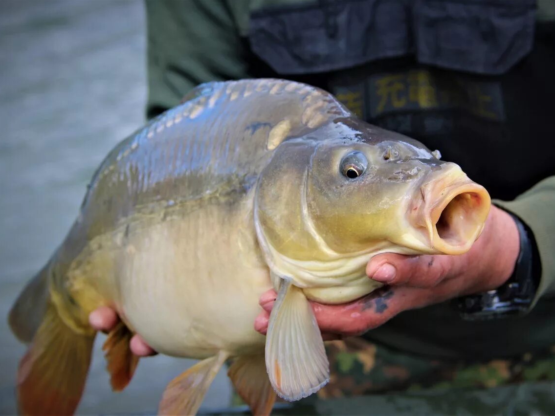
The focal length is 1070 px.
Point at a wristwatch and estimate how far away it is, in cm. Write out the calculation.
Position in the image: (510, 289)
Edge pixels: (478, 319), (536, 249)
Span in the image = √((536 − 478)² + (319 − 249)²) = 91 px
True span ≈ 6.7 cm
Depth = focal length × true span / span in the image = 1070 × 6.7 / 91 = 78.8 cm
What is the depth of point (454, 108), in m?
0.959
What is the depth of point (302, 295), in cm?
67.7
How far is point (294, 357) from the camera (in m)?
0.653
